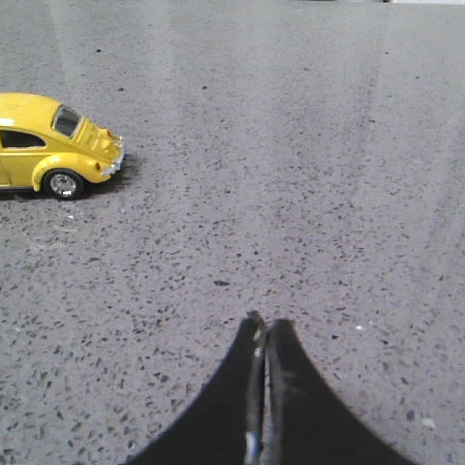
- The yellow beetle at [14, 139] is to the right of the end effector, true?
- No.
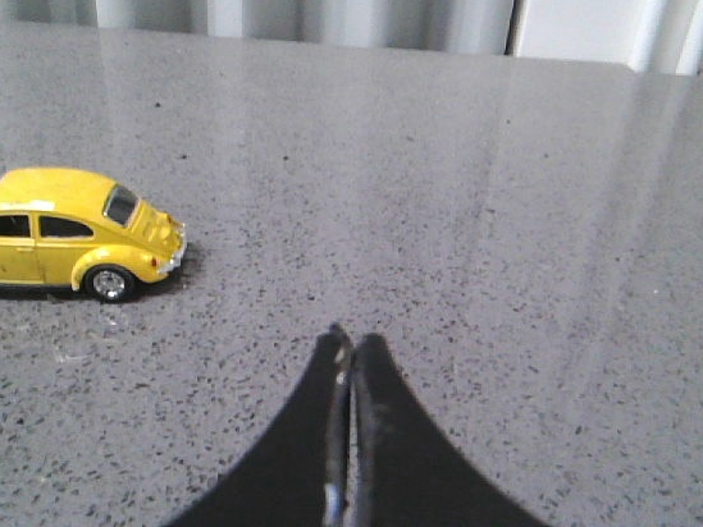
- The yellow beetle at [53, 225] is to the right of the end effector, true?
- No.
